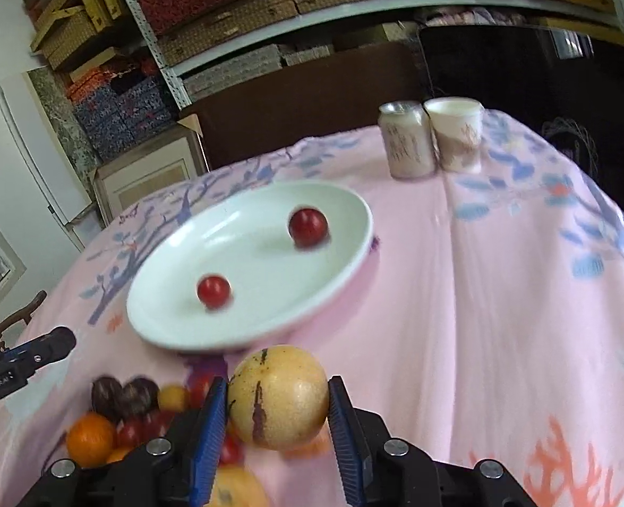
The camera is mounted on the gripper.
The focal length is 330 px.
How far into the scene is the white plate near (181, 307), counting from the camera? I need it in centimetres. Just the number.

30.3

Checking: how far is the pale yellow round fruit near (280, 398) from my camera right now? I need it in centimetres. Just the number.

10.2

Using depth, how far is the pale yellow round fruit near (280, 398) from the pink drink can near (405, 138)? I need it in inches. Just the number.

13.5

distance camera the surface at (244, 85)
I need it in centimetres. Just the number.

107.9

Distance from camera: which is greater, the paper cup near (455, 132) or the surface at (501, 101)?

surface at (501, 101)

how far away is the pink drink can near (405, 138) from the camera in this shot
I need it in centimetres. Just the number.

36.3

